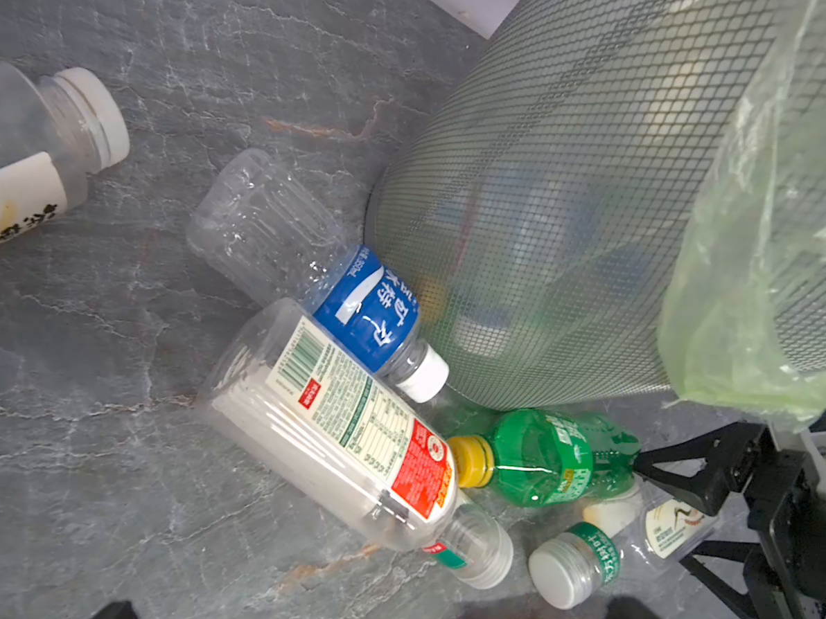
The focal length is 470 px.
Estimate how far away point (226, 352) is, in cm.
24.2
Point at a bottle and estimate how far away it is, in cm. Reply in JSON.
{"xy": [265, 234], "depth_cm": 23.0}
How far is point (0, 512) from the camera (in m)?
0.20
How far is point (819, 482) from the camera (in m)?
0.27
